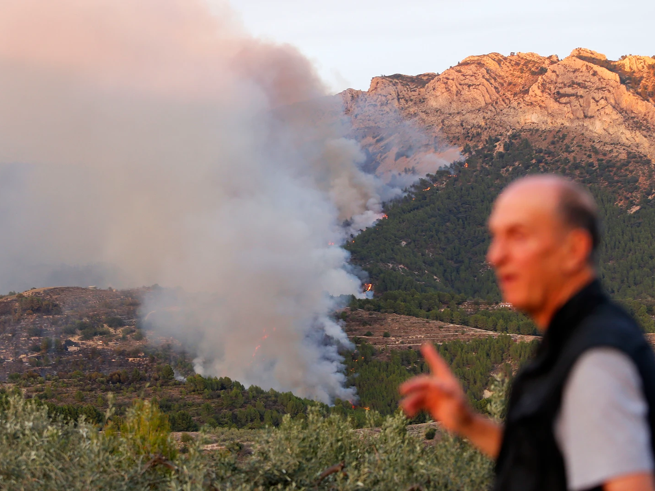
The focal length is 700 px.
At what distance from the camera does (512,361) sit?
232 feet

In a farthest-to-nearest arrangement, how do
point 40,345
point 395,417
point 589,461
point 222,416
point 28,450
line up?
point 40,345 → point 222,416 → point 395,417 → point 28,450 → point 589,461

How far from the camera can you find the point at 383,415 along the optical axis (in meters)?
59.9

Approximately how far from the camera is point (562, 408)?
1.81 meters

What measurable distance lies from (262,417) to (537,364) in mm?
52547

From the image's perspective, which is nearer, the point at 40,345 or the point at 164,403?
the point at 164,403

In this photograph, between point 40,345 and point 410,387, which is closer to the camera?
point 410,387

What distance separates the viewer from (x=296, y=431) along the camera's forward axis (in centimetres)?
1192

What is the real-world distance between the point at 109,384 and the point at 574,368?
2512 inches

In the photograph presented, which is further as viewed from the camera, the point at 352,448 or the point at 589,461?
the point at 352,448

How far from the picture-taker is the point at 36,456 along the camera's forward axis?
10231mm

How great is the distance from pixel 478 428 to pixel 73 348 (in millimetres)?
77538

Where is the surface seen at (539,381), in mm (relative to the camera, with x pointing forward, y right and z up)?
(1991, 602, -387)

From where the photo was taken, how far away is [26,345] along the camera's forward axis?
74.1 m

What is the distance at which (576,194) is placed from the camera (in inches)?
77.2

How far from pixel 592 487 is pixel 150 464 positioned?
9736 millimetres

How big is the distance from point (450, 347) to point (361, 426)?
1306 inches

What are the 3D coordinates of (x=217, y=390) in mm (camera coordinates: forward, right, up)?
(60455, -9524, -12543)

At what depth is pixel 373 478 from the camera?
10.1 metres

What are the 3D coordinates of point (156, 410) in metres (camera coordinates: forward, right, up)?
(15.33, -3.76, -3.62)

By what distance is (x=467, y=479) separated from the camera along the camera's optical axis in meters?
9.52

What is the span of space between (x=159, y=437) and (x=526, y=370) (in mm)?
12373

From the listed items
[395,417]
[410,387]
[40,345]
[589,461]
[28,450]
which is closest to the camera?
[589,461]
